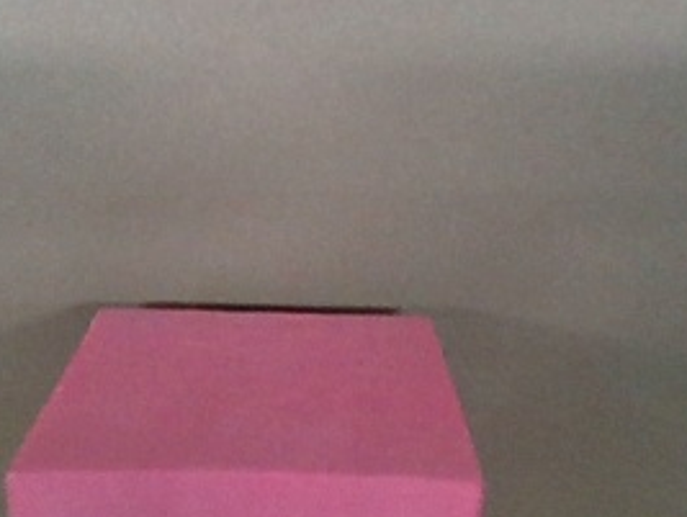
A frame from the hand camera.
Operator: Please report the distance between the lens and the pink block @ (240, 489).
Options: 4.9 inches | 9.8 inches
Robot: 4.9 inches
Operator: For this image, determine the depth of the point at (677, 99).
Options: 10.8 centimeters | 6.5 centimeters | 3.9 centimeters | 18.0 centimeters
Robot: 18.0 centimeters
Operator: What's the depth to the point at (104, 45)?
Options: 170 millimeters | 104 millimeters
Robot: 170 millimeters
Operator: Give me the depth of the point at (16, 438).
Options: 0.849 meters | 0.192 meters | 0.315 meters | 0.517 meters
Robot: 0.192 meters
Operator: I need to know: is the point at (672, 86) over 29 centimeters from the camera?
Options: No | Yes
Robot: No
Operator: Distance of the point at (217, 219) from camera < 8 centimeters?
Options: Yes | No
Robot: No
